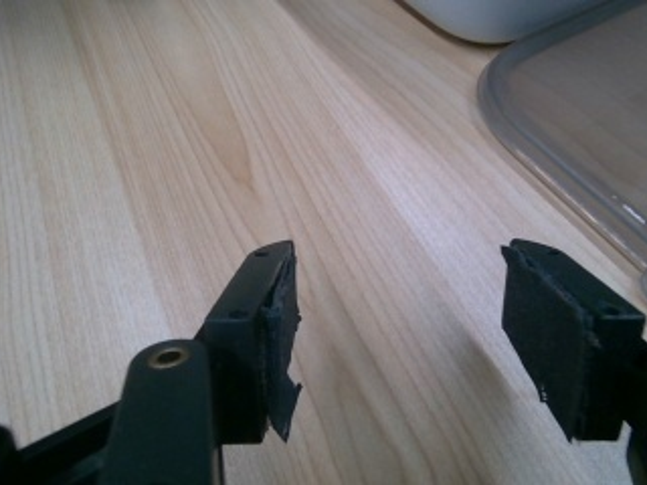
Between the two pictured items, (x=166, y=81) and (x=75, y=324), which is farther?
(x=166, y=81)

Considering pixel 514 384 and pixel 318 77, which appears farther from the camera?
pixel 318 77

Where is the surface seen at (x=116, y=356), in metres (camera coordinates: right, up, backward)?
(-0.056, -0.031, -0.126)

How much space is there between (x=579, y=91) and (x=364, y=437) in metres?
0.146

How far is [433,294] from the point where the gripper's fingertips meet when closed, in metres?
0.020

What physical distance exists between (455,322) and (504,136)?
7.3cm

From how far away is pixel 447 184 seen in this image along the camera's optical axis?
14.4cm

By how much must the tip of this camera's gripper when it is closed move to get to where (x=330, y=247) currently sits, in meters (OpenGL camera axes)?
(-0.017, 0.005, -0.025)

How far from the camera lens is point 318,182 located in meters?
0.151

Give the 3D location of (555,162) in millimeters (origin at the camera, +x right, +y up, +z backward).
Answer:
(78, 27, -141)

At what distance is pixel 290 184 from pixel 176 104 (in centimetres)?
6.6

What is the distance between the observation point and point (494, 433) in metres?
0.102

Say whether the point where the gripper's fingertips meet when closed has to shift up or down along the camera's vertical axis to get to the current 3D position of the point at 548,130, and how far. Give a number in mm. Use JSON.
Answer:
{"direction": "up", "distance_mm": 47}

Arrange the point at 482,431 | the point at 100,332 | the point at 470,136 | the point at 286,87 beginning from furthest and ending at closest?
1. the point at 286,87
2. the point at 470,136
3. the point at 100,332
4. the point at 482,431

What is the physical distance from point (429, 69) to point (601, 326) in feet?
0.464

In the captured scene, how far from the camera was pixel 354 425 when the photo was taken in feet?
0.353

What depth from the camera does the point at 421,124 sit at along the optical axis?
0.524ft

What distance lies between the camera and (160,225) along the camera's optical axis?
5.86 inches

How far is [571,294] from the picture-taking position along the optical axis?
6.8 cm

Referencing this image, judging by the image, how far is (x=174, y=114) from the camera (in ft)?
0.583

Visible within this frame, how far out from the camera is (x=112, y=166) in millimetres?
166

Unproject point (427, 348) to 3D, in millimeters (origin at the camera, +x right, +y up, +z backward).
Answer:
(28, -28, -115)

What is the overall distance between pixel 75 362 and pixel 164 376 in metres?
0.080

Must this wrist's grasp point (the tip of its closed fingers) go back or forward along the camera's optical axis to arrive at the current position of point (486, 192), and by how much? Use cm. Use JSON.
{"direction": "forward", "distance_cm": 2.9}

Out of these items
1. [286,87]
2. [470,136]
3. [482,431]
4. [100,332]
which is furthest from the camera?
[286,87]

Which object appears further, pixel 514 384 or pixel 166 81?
pixel 166 81
